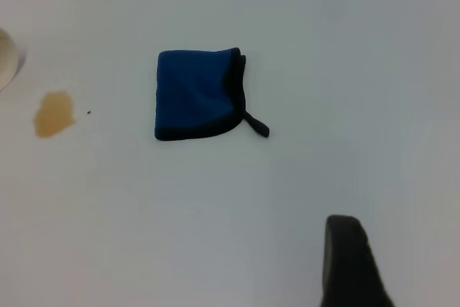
I need the width of the tea stain. Measure in mm. Digits only.
46
How far is the tea stain from me, looking through this camera? Measure in mm. Digits only.
603
